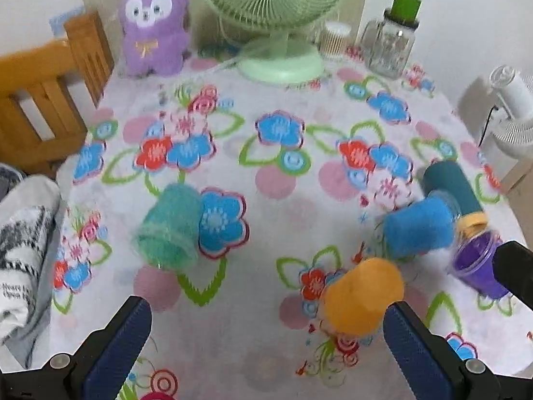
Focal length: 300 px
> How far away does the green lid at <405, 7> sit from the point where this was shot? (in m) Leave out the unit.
0.403
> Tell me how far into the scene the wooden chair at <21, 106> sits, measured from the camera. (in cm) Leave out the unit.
54.8
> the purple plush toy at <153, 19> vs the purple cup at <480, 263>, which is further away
purple plush toy
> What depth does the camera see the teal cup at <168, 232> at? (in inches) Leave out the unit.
10.7
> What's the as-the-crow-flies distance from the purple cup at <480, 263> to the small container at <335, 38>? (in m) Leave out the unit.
0.491
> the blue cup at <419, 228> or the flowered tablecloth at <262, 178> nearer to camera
blue cup
